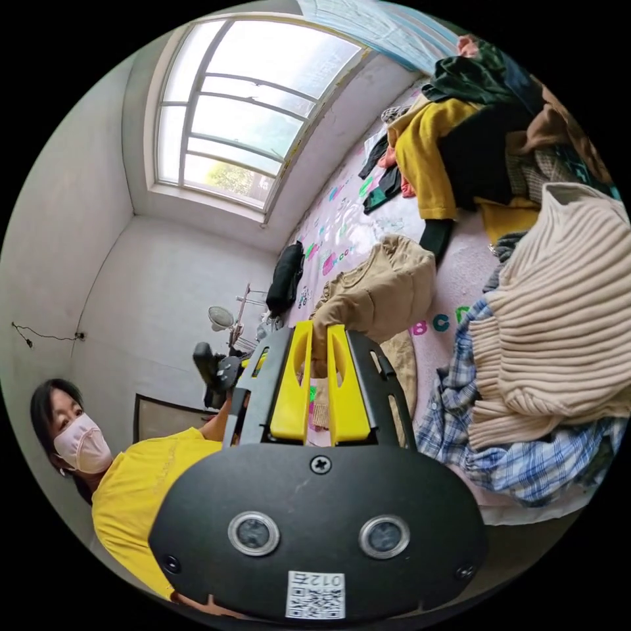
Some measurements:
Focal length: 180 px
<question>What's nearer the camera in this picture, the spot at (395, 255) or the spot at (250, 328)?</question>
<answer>the spot at (395, 255)</answer>
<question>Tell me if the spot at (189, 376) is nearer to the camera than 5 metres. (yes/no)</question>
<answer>yes</answer>
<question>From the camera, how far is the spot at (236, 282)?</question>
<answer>around 2.92 metres</answer>
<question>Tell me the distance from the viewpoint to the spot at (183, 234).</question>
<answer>around 2.54 metres</answer>
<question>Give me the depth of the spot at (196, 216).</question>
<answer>around 2.46 metres</answer>
